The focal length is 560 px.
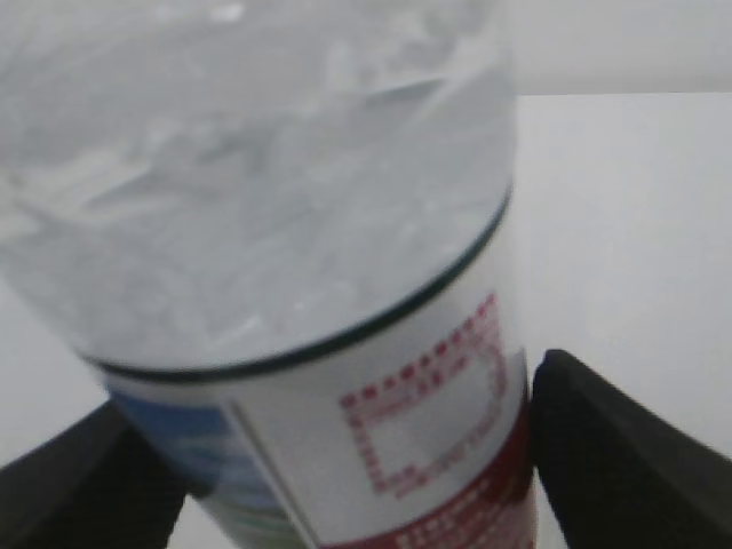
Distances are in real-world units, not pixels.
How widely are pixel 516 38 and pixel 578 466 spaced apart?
12.96 inches

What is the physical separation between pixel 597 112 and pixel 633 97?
0.080 feet

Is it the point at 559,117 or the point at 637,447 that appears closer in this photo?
the point at 637,447

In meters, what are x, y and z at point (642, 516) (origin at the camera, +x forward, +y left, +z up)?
(0.072, -0.035, -0.033)

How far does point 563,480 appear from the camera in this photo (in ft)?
0.304

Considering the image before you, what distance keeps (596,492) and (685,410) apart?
111mm

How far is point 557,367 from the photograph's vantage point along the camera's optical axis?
0.316 ft

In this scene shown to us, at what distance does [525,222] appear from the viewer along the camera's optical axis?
0.855 feet

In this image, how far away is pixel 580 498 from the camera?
8.7cm

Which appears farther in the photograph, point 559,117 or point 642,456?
point 559,117

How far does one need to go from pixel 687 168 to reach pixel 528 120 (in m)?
0.097

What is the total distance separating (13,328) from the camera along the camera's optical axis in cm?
28.6

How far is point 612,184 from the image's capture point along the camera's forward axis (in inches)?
10.57

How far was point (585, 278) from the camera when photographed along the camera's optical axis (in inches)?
8.86

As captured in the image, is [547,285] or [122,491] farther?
[547,285]

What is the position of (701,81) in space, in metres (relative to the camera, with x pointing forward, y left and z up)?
(0.338, -0.199, 0.103)

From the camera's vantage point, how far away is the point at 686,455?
2.89 inches

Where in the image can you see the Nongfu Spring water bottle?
[299, 229]
